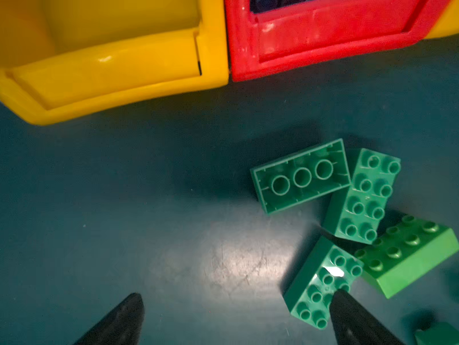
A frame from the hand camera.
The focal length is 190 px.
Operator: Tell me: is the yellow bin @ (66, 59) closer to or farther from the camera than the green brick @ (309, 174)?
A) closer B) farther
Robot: A
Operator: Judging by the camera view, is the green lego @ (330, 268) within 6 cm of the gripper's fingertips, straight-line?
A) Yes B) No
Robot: B
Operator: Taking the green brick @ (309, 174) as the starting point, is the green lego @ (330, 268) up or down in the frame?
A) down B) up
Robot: A
